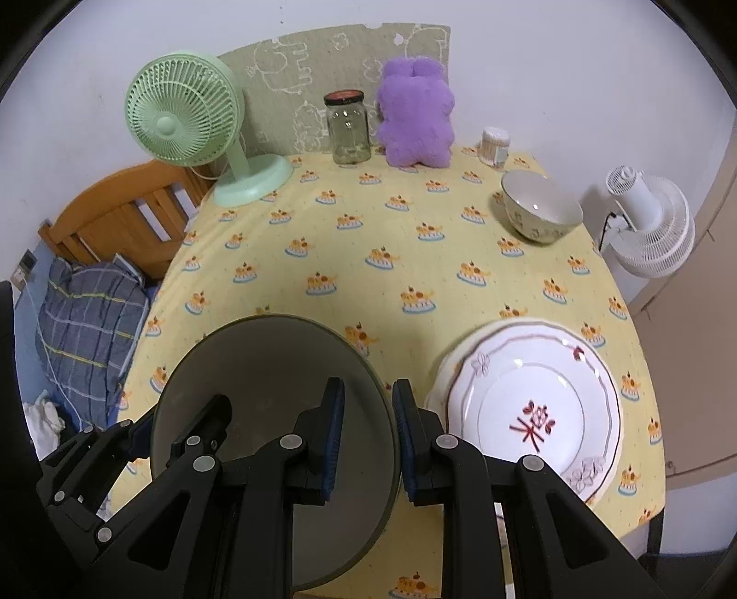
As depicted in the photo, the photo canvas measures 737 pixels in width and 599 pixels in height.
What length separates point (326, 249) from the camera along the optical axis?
0.370 meters

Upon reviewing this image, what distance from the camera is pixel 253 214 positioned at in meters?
0.432

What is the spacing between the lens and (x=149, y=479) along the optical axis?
0.704ft

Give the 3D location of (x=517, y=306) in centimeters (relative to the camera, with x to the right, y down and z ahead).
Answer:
(17.7, -1.1, 30.0)

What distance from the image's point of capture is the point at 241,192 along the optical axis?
45.1 centimetres

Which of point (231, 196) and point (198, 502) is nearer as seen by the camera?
point (198, 502)

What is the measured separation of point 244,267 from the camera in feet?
1.206

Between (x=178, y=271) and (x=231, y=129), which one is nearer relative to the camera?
(x=231, y=129)

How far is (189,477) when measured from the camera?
56 millimetres

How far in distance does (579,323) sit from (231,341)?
363 mm

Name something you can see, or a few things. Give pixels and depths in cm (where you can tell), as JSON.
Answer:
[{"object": "purple plush toy", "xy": [414, 120], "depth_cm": 39.3}, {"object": "smaller cream bowl", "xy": [541, 212]}, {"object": "small white container", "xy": [495, 145], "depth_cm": 42.4}, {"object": "white fan", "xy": [650, 226]}, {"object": "glass jar", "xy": [348, 126]}, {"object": "green fan", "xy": [193, 124], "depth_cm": 27.2}]

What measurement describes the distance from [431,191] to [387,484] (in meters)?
0.436

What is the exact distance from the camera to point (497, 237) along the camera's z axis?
361 millimetres

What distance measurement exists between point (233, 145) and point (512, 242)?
495 mm

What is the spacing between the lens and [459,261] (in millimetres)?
341

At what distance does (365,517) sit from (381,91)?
0.561 metres

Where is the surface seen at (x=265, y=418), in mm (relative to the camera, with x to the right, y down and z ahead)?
(-51, 52, 131)

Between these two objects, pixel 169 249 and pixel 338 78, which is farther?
pixel 169 249
